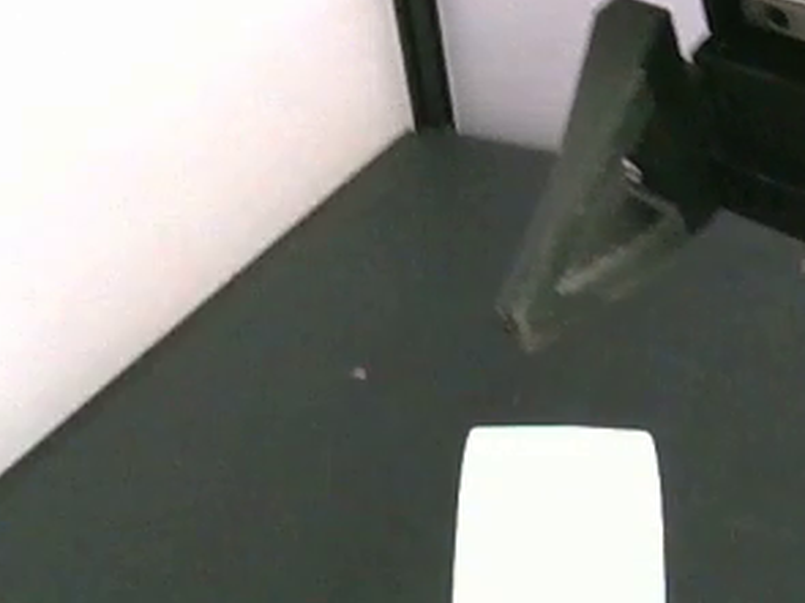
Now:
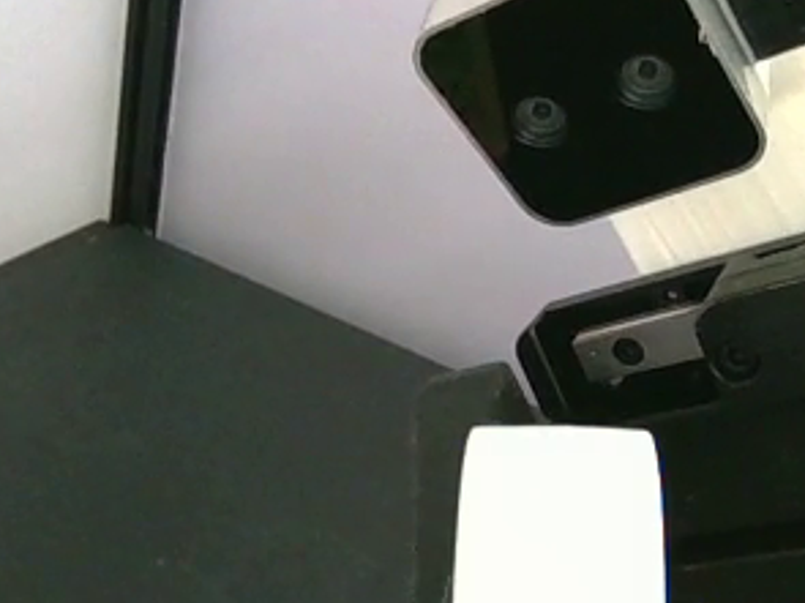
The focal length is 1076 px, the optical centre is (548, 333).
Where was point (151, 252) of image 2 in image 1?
[455, 146]
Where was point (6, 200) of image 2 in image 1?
[327, 130]
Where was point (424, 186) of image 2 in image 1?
[676, 18]
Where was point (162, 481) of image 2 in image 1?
[504, 332]
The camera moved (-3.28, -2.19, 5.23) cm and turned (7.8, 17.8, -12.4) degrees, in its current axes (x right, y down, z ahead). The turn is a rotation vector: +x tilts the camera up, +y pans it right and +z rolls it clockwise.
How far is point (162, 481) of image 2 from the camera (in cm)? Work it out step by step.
In image 1: (504, 332)
Lens distortion: small
With the camera's turn undone = (504, 332) rotated by (-7.8, -17.8, 12.4) degrees = (138, 436)
Disparity in y = 436 - 481 = -45 px
Pixels from centre = 436 - 333 = 103 px
Depth = (focal length * move down - pixels from centre * move ahead) / disparity = (1076 * (-2.19) - 103 * 5.23) / (-45) = (-2356.44 - 538.69) / (-45) = -2895.13 / (-45) = 64.3 cm
